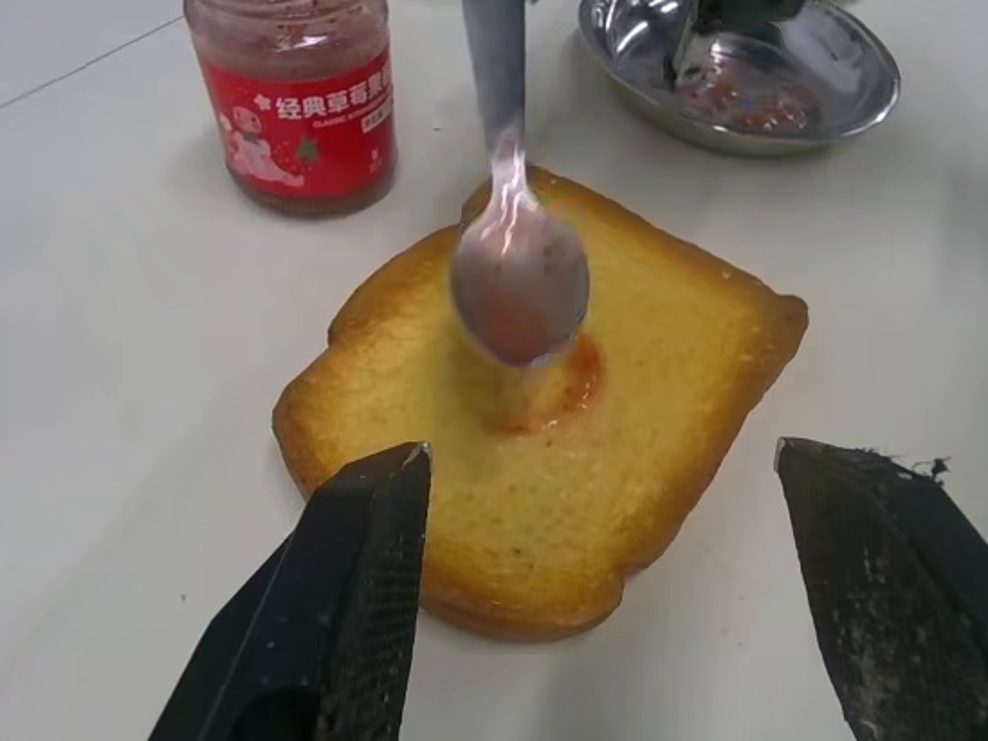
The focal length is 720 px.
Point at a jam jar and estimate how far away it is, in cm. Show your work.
Pixel: (292, 87)
Endpoints: (208, 91), (392, 82)
Size in the image = √((392 − 208)² + (91 − 82)²) = 184 px
Physical size ≈ 5.3 cm
Distance from the camera = focal length × physical size ÷ size in the image = 720 × 5.3 ÷ 184 = 20.7 cm
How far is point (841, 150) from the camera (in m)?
0.298
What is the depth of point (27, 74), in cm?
26.9
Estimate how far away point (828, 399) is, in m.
0.216
